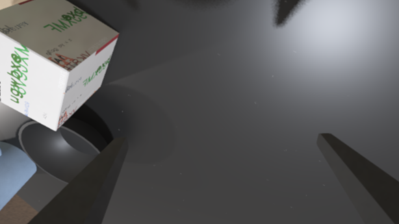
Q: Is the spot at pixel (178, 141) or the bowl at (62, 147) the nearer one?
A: The spot at pixel (178, 141)
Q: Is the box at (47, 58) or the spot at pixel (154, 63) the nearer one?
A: The box at (47, 58)
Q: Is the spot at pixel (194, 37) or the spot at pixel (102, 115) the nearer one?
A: The spot at pixel (194, 37)
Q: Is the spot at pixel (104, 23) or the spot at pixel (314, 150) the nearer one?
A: The spot at pixel (104, 23)
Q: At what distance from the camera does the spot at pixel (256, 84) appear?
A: 9 inches
